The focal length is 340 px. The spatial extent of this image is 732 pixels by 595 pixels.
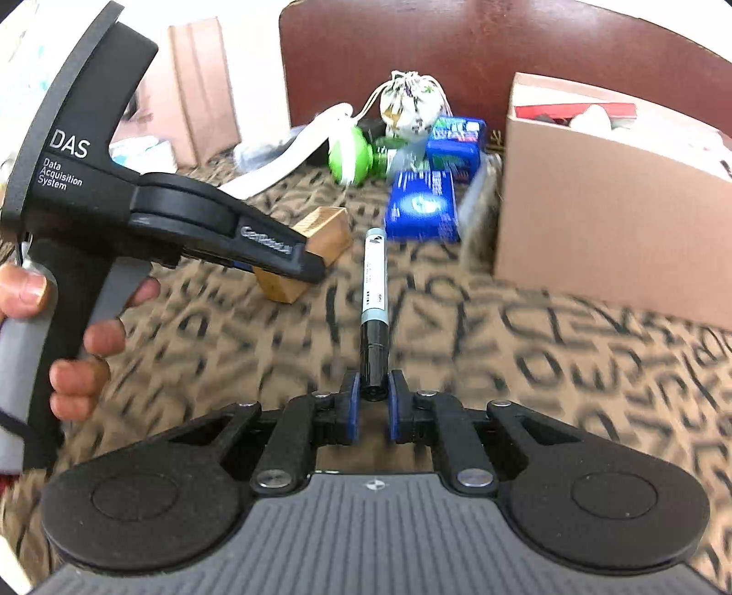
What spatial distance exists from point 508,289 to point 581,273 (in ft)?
0.17

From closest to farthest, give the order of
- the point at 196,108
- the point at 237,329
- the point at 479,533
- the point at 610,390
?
the point at 479,533 → the point at 610,390 → the point at 237,329 → the point at 196,108

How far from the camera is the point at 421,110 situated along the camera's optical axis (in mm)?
337

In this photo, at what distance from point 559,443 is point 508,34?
1.423ft

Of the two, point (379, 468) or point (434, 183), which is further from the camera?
point (434, 183)

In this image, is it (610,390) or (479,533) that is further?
(610,390)

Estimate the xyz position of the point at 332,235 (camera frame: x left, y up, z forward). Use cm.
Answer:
(3.3, 4.7, 25.3)

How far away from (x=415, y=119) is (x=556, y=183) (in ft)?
0.75

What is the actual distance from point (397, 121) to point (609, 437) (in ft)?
1.14

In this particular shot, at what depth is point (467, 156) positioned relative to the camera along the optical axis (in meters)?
0.31

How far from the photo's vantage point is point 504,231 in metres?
0.20

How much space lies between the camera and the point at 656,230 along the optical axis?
14.6 centimetres

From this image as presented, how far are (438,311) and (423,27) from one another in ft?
1.20

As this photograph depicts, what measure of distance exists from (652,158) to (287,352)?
23.3cm

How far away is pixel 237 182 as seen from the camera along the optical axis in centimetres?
38.2

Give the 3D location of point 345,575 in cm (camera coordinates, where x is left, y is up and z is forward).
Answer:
(0.4, -3.8, 3.5)

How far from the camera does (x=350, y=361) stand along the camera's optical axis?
7.47 inches

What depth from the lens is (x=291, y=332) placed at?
0.21 metres

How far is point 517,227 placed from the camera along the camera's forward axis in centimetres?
18.9

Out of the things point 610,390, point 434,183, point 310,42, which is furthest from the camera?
point 310,42

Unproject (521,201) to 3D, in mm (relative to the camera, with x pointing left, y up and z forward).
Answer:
(-83, 55, 176)

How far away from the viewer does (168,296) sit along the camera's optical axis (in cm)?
24.7

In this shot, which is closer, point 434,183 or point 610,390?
point 610,390
